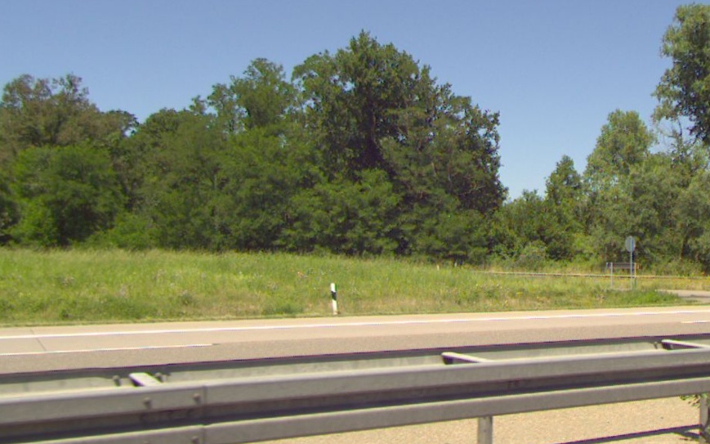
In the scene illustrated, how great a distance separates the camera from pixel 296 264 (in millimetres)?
33348

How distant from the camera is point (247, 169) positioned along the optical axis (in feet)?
259

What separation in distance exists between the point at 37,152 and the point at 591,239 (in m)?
53.1

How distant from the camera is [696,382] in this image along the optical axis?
528 centimetres

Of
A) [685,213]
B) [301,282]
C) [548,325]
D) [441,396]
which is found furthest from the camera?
[685,213]

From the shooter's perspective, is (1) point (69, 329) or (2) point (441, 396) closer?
(2) point (441, 396)

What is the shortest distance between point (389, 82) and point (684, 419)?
75.0 meters

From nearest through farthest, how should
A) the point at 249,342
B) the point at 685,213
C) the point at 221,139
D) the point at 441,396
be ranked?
1. the point at 441,396
2. the point at 249,342
3. the point at 685,213
4. the point at 221,139

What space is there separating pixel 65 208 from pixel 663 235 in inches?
2222

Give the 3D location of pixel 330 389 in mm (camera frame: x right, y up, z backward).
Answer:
(-121, -828, -4167)

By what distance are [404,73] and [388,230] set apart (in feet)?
50.5

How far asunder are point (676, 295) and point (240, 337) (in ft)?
69.8

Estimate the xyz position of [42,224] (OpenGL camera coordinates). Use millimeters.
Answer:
(-29276, -244, -79446)

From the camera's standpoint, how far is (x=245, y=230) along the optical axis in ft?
258

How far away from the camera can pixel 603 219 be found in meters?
72.2

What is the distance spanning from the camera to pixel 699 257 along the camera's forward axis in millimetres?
69769

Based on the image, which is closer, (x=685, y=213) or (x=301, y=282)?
(x=301, y=282)

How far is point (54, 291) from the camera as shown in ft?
84.0

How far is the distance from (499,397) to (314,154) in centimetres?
7599

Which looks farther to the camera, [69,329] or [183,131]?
[183,131]

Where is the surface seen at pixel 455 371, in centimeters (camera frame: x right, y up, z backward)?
(56, -80, -444)

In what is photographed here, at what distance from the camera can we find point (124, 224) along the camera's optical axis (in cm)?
7795

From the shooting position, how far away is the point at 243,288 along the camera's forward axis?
2792 centimetres
